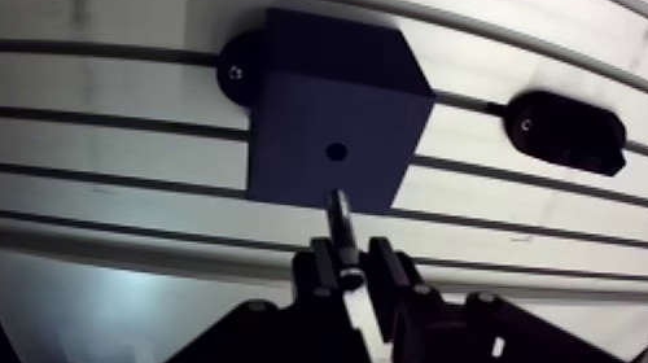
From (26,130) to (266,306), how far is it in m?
0.246

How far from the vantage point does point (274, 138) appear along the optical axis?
221mm

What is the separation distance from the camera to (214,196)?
337 millimetres

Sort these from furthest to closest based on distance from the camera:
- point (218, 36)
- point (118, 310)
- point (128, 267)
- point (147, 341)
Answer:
1. point (147, 341)
2. point (118, 310)
3. point (128, 267)
4. point (218, 36)

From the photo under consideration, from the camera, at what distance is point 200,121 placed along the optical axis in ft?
0.966

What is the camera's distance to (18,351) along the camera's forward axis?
1.476 ft

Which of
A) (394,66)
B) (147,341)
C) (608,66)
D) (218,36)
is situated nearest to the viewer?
(394,66)

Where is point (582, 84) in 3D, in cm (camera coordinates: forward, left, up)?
(29.4, -17.3, 6.5)

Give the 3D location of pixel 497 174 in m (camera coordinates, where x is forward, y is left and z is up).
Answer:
(0.347, -0.126, 0.006)

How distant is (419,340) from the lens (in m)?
0.117

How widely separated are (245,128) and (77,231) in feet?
0.546

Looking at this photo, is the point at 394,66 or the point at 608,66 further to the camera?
the point at 608,66

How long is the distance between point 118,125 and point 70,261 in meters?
0.137

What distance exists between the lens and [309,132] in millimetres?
220

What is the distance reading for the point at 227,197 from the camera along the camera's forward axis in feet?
1.113

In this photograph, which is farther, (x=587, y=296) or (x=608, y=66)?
(x=587, y=296)

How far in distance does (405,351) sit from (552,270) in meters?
0.363

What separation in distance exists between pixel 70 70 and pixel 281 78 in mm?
144

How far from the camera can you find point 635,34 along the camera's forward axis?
26.9 cm

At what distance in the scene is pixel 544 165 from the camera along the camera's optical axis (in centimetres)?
34.0

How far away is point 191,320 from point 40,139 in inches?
8.40

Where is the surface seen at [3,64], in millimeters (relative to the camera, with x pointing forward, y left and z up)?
(249, 190, 74)
